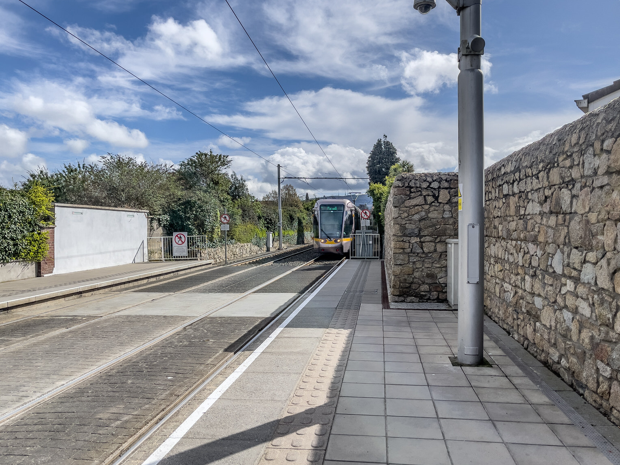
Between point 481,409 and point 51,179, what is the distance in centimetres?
2738

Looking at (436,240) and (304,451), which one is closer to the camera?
(304,451)

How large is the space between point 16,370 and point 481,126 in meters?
6.41

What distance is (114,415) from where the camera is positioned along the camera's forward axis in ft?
12.9

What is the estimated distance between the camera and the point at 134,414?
3937mm

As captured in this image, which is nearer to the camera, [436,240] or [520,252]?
[520,252]

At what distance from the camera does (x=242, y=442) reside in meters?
3.28

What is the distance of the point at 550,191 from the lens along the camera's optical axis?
463 centimetres

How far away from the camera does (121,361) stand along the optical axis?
221 inches

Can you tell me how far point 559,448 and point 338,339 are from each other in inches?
138

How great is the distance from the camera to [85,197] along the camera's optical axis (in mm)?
23679

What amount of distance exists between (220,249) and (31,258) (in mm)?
12571

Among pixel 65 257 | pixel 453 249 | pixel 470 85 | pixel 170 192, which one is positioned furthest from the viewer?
pixel 170 192

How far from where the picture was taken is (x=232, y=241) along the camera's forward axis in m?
28.1

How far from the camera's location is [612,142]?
336cm

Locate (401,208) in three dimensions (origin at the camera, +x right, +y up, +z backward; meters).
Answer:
(1.94, 0.52, -8.97)

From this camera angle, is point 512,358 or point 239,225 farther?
point 239,225

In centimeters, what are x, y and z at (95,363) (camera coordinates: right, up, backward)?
(-279, -171, -553)

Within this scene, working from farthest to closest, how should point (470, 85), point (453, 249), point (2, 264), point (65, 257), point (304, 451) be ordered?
point (65, 257) → point (2, 264) → point (453, 249) → point (470, 85) → point (304, 451)

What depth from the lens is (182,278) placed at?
1553cm

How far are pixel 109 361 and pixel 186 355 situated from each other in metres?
0.99

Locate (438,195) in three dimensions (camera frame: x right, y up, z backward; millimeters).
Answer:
(2720, 772, -8911)

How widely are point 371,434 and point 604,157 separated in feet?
9.70
